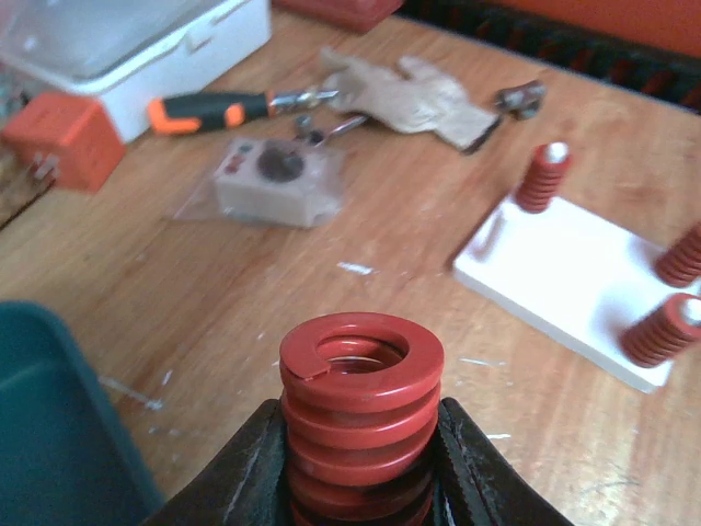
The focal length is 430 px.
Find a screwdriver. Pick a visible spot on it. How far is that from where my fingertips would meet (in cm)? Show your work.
Where the fingertips would meet: pixel (361, 418), depth ≈ 9.5 cm
Screwdriver: pixel (219, 106), depth ≈ 41.4 cm
Forward = object depth - fingertip depth = 41.4 - 9.5 = 31.9 cm
Right of the fingertips ≈ -13.6 cm
Down from the fingertips ≈ -19.1 cm
Straight-line distance = sqrt(forward^2 + right^2 + down^2) = sqrt(31.9^2 + (-13.6)^2 + (-19.1)^2) = 39.6 cm
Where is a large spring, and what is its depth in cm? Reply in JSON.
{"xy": [362, 384], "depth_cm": 6.5}
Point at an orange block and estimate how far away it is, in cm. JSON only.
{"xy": [59, 137], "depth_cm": 34.0}
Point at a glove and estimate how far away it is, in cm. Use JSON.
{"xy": [410, 92], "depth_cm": 44.0}
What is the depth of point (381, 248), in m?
0.356
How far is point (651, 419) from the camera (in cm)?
27.9
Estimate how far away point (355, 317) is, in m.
0.086
